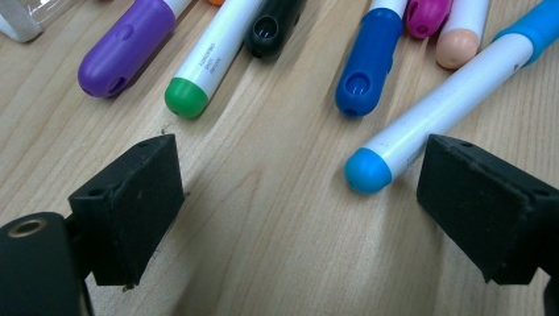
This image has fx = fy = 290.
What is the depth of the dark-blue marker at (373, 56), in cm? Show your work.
Real span ≈ 1.6 cm
Edges: (351, 49), (392, 63)
Span in the image = √((392 - 351)² + (63 - 49)²) = 43 px
Depth = focal length · real span / span in the image = 290 · 1.6 / 43 = 10.8 cm
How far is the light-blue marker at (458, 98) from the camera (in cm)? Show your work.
Real span ≈ 1.3 cm
Edges: (445, 82), (469, 110)
Span in the image = √((469 - 445)² + (110 - 82)²) = 37 px
Depth = focal length · real span / span in the image = 290 · 1.3 / 37 = 10.2 cm
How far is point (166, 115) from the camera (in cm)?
11.2
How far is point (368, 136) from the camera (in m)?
0.11
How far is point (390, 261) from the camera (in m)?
0.09
